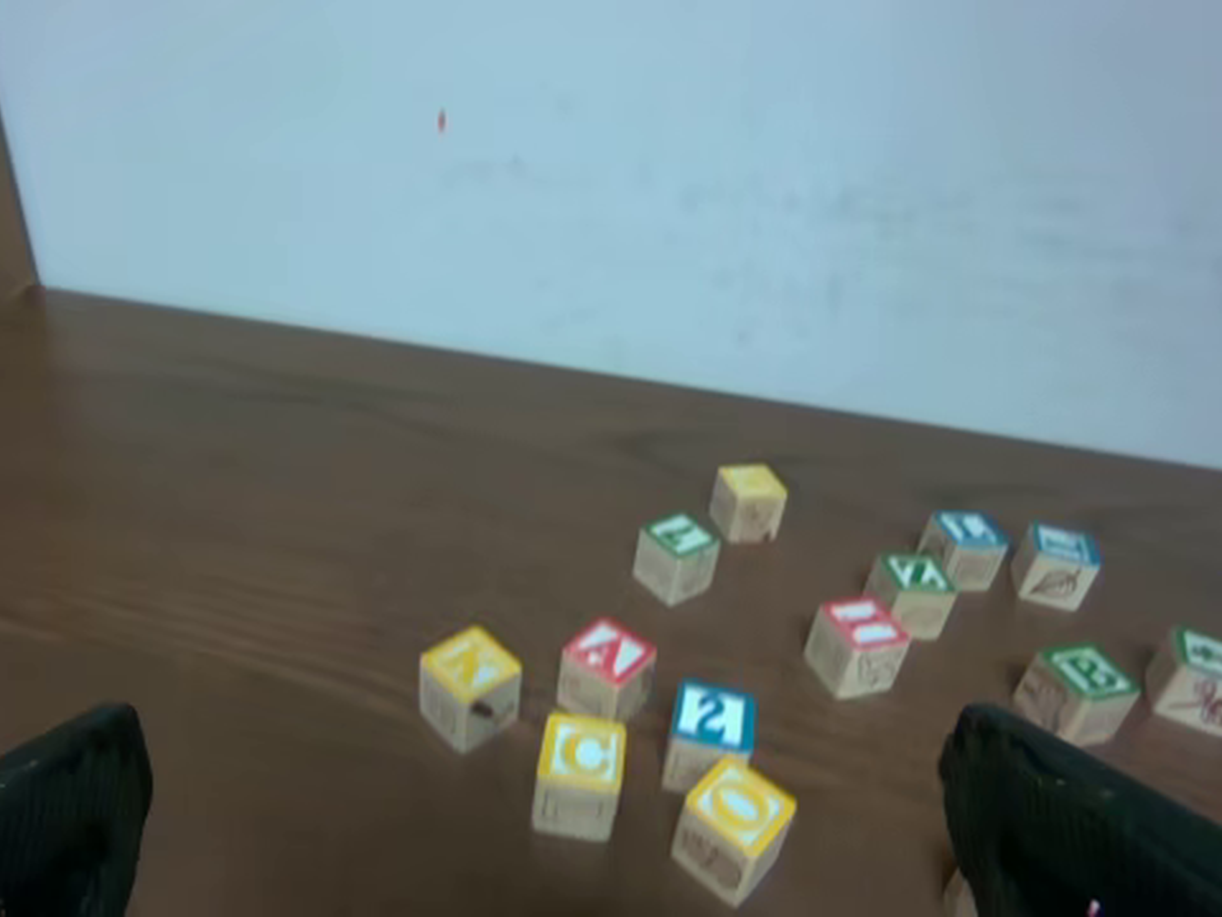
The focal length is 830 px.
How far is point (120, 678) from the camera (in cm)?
34.6
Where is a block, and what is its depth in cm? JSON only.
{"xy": [469, 666], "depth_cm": 32.7}
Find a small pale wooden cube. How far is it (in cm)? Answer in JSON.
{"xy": [1205, 671], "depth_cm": 35.9}
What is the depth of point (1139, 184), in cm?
50.6
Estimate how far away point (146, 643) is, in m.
0.363
